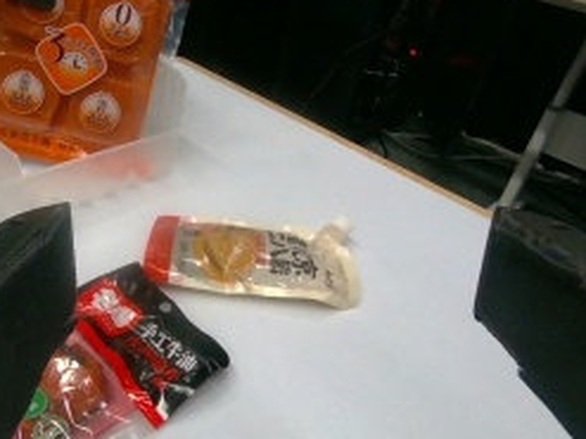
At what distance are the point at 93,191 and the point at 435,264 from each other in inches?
11.67

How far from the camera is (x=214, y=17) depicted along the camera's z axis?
1759 millimetres

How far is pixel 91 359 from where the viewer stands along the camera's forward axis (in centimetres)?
28.1

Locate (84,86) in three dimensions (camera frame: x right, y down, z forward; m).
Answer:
(-0.186, -0.119, 0.437)

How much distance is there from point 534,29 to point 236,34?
3.258ft

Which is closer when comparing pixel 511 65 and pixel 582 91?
pixel 582 91

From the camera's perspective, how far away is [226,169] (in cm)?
51.8

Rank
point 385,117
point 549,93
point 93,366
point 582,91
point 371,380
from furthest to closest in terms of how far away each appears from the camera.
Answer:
point 385,117 > point 549,93 > point 582,91 > point 371,380 > point 93,366

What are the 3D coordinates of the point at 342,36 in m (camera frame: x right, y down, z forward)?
(0.148, -0.566, 1.617)

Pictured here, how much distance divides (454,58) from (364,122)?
381 mm

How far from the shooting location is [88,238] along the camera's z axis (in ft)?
1.28

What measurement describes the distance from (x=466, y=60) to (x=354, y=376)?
5.684 feet

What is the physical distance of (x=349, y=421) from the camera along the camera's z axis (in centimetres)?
31.2

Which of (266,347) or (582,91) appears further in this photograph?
(582,91)

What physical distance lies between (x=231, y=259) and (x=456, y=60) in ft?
5.75

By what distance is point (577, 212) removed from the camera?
1913 millimetres

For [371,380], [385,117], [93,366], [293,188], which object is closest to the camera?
[93,366]

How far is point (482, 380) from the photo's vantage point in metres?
0.36

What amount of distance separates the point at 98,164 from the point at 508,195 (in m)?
1.61

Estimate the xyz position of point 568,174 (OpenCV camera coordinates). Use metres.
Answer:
(0.996, -0.167, 2.030)

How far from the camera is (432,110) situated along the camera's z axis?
2.07 metres

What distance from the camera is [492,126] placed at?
2.03 m

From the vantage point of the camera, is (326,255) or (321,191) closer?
(326,255)
